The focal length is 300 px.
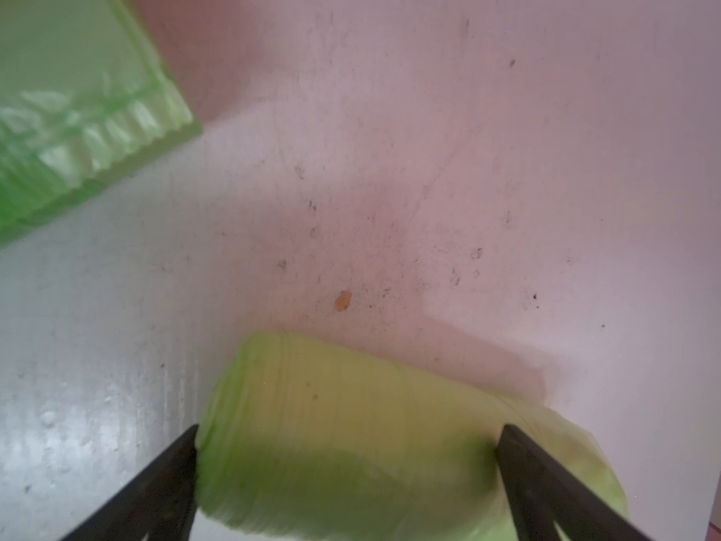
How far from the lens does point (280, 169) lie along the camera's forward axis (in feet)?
0.338

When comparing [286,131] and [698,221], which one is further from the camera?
[698,221]

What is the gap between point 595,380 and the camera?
0.178 meters

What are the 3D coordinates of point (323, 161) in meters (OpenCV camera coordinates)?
(-0.014, -0.036, 0.108)

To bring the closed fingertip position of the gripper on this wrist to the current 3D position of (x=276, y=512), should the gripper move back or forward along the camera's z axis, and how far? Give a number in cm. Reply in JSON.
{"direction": "back", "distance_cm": 1.9}

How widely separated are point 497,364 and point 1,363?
0.184m

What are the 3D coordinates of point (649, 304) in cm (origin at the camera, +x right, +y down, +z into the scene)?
(17.2, 1.9, 18.7)

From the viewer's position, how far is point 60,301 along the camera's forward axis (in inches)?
3.40

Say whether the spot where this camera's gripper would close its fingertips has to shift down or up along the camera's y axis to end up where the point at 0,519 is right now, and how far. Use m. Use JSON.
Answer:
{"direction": "down", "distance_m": 0.020}

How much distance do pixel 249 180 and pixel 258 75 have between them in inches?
1.22

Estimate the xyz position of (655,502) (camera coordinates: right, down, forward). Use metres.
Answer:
(0.207, 0.152, 0.220)

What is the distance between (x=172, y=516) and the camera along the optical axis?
77mm

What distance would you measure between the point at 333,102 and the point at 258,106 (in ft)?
0.085

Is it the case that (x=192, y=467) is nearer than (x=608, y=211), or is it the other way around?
(x=192, y=467)

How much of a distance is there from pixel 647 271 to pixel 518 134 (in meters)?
0.121

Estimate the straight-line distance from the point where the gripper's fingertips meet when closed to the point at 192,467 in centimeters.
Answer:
4.7

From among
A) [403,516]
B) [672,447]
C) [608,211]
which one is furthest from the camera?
[672,447]

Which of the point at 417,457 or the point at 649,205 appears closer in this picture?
the point at 417,457

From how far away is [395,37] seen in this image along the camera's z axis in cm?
11.1

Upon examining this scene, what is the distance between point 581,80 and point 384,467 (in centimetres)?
17.6

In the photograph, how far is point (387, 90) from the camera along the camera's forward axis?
11.3 cm

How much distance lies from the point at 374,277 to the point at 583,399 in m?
0.150

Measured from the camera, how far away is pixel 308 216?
10.9cm

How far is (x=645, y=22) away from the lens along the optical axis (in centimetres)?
15.5

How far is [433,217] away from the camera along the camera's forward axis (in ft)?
0.417

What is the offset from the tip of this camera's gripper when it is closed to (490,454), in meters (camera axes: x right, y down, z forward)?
(0.044, 0.004, 0.003)

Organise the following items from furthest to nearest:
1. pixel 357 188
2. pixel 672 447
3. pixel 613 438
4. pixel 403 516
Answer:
pixel 672 447 > pixel 613 438 > pixel 357 188 > pixel 403 516
